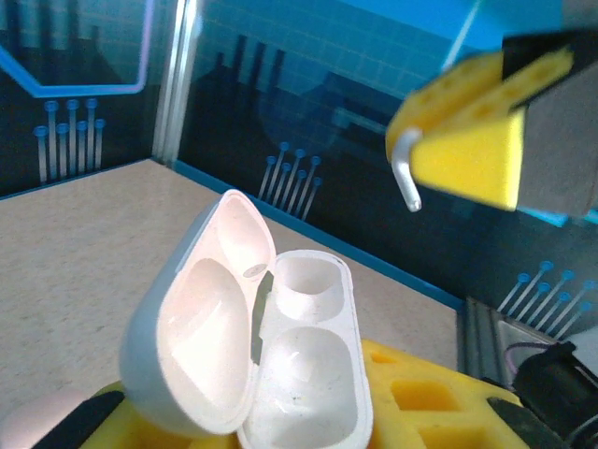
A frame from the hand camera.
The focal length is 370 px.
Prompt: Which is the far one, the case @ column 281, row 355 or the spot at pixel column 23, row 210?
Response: The spot at pixel column 23, row 210.

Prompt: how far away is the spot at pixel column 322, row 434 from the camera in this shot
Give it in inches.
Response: Approximately 2.2 in.

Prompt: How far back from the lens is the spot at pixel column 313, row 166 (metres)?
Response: Approximately 0.740 m.

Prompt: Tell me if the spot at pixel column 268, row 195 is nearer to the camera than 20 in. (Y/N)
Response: N.

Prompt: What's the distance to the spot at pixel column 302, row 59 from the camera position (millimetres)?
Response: Approximately 674 mm.

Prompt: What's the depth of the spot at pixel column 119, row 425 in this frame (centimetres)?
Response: Approximately 5.4 cm.

